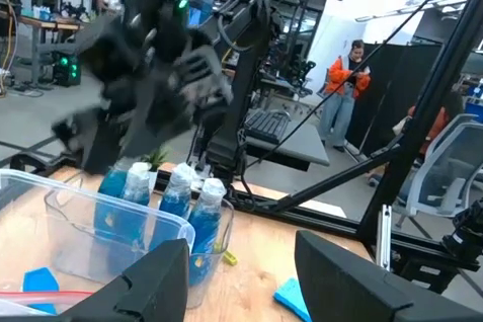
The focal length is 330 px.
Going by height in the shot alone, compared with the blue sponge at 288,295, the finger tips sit higher.
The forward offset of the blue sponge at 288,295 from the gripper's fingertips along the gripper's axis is 0.329 m.
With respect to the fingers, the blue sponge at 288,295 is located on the right.
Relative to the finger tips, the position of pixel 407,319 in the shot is lower.
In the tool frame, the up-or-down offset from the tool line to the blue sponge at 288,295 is 0.282 m down.
